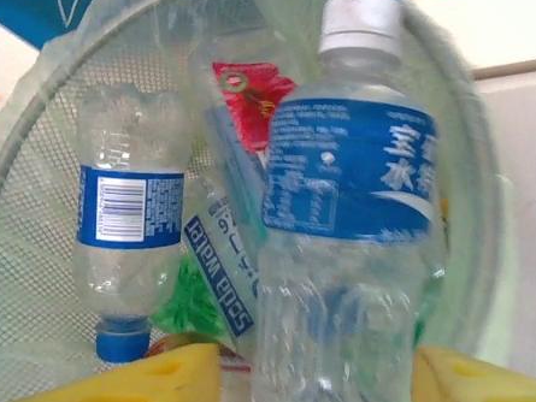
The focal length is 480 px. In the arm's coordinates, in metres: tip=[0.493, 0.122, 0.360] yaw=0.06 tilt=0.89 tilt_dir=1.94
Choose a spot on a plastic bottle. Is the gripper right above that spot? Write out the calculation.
Plastic bottle: pixel (349, 210)
Where the gripper would land: (387, 373)
Error right in the picture ≈ -0.006 m
Error up in the picture ≈ 0.050 m
Picture right, in the arm's axes = (cos(yaw), sin(yaw)) = (cos(0.06), sin(0.06)) = (0.998, 0.060)
Picture up, in the arm's axes = (-sin(yaw), cos(yaw)) = (-0.060, 0.998)
Move = error right × picture right + error up × picture up = -0.006 × (0.998, 0.060) + 0.050 × (-0.060, 0.998) = (-0.009, 0.050) m
Target = tip + move = (0.493, 0.122) + (-0.009, 0.050) = (0.484, 0.172) m
Length of the move = √((-0.009)² + 0.050²) = 0.051 m
Lined up (within 0.02 m)? 0.051 ≥ 0.02, so no
